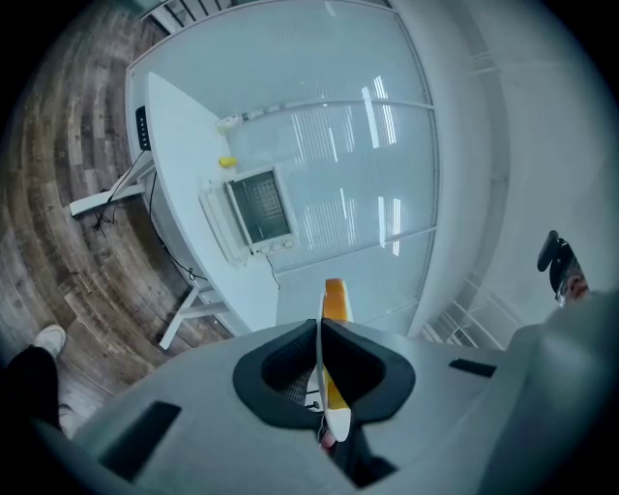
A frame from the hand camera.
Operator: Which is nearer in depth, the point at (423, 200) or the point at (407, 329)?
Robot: point at (423, 200)
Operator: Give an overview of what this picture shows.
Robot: A fisheye view looks past a gripper toward a white table with a boxy white appliance and a small yellow item on it. Behind the table is a pale, shiny panel reflecting strips of light. The floor is wood-look planks, and a person's foot in a light shoe shows at the left edge.
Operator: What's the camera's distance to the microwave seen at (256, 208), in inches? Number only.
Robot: 34.3
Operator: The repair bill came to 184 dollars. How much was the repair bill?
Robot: The repair bill was 184 dollars.
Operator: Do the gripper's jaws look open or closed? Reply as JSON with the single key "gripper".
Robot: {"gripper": "closed"}
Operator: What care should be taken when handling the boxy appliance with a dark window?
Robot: Unplug it and let it cool first.
